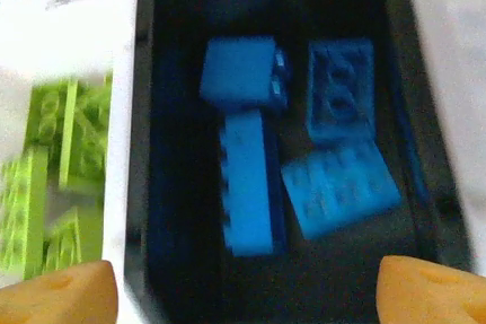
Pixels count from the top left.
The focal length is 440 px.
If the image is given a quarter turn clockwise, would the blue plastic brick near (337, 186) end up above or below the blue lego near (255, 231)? below
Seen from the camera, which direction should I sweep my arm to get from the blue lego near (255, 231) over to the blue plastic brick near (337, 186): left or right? right
